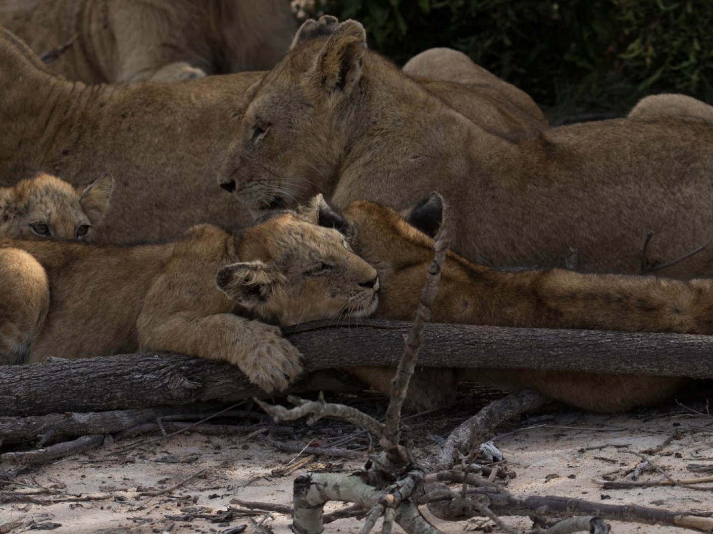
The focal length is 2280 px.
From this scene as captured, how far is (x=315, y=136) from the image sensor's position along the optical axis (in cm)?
1305

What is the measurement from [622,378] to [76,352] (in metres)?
3.02

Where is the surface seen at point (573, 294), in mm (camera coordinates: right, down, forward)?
(1001, 127, 10532)

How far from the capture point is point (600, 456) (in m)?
9.54

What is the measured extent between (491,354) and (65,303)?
2.88 m

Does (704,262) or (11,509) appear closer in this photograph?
(11,509)

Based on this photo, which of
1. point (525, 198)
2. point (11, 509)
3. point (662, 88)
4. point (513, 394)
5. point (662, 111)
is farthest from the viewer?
point (662, 88)

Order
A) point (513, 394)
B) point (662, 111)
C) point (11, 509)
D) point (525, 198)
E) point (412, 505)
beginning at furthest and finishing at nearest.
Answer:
1. point (662, 111)
2. point (525, 198)
3. point (513, 394)
4. point (11, 509)
5. point (412, 505)

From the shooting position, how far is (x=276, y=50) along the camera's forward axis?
71.7ft

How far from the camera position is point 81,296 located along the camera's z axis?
1201cm

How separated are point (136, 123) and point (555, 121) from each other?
6.17m

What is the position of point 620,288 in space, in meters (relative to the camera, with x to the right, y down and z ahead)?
(1.22, 0.10, 10.56)

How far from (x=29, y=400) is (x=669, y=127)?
454 centimetres

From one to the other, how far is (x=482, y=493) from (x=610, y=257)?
4865mm

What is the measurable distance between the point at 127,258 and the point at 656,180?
2.94 metres

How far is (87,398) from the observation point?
34.5ft

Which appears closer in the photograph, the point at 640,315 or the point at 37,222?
the point at 640,315

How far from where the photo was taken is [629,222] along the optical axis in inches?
493

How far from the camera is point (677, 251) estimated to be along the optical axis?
40.8 feet

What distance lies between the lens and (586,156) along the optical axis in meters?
12.8

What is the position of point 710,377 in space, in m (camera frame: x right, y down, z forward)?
(1.54, 0.48, 9.91)

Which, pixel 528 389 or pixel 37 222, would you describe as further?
pixel 37 222

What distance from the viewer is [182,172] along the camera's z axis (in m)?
15.0
